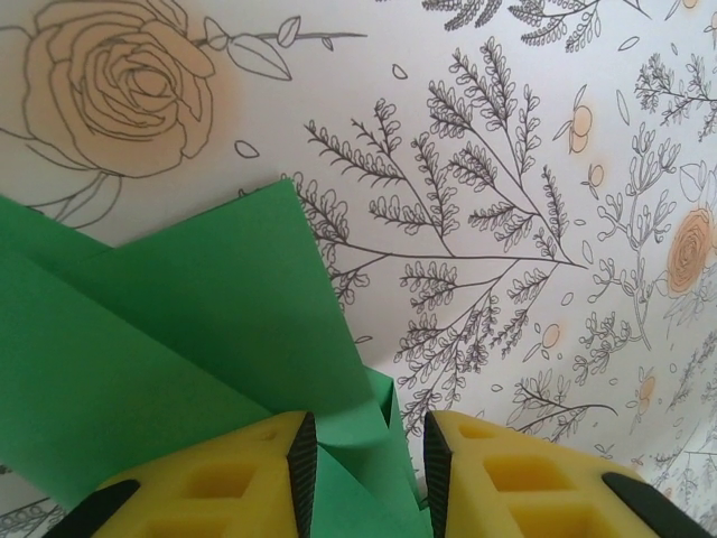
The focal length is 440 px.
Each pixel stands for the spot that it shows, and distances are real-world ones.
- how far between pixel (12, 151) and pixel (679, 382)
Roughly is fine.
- 28 cm
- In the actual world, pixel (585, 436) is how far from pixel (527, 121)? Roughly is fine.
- 14 cm
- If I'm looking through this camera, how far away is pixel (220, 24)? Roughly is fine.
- 7 cm
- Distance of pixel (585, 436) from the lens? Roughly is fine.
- 18 cm
